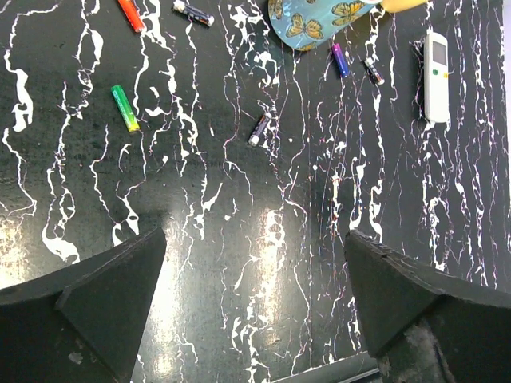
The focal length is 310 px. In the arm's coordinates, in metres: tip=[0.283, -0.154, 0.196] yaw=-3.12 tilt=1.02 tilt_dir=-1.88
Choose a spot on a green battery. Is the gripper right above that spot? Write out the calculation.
Green battery: at (123, 104)
Spot straight below the gripper: (166, 223)
Error right in the image ≈ -0.046 m
Error up in the image ≈ 0.111 m
Image right, in the arm's axes = (cos(yaw), sin(yaw)) = (cos(-3.12), sin(-3.12)) = (-1.000, -0.022)
Image up, in the arm's axes = (-sin(yaw), cos(yaw)) = (0.022, -1.000)
Move = error right * image right + error up * image up = -0.046 * (-1.000, -0.022) + 0.111 * (0.022, -1.000) = (0.048, -0.110) m
New position = tip + move = (0.283, -0.154) + (0.048, -0.110) = (0.331, -0.264) m
Length of the move = sqrt(0.048^2 + (-0.110)^2) = 0.120 m
Lined up (within 0.02 m)? 0.120 >= 0.02, so no
